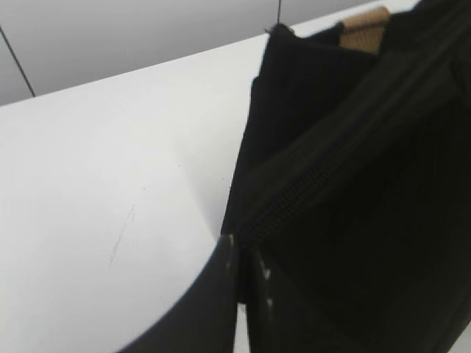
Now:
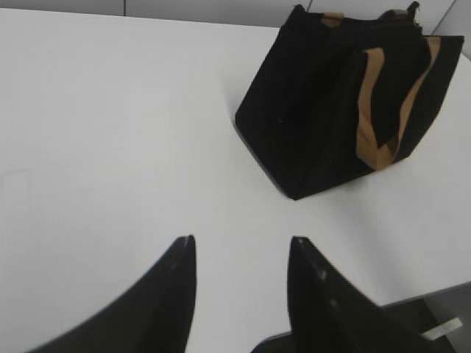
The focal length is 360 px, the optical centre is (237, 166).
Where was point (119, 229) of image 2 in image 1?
out of view
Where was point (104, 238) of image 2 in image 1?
out of view
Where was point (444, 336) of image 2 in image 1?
out of view
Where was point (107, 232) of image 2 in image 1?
out of view
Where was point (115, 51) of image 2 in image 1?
out of view
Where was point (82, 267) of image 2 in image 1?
out of view
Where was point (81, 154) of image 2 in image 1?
out of view
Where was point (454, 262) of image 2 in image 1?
out of view
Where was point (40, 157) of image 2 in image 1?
out of view
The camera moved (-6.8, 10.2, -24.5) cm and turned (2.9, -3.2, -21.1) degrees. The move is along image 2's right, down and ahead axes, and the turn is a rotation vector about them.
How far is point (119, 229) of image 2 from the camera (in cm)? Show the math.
Match in image 1: out of view, so can't triangulate
Estimated depth ≈ 38.0 cm
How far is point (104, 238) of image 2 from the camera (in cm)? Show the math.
Match in image 1: out of view, so can't triangulate
Estimated depth ≈ 37.0 cm
